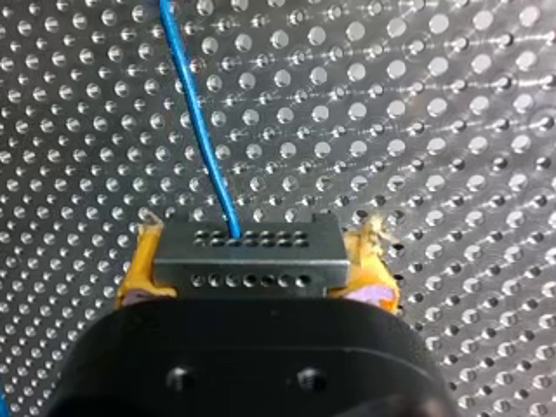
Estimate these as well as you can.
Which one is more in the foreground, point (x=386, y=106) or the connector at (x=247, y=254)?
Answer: The nearer one is the connector at (x=247, y=254).
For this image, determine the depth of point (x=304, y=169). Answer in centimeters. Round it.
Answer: 31 centimeters.
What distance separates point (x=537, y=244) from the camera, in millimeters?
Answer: About 284 millimeters.
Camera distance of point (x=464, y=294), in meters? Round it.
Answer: Maybe 0.30 meters.
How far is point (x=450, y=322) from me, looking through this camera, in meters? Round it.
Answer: Roughly 0.31 meters.
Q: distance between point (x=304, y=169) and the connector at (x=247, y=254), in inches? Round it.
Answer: Straight line: 8 inches.
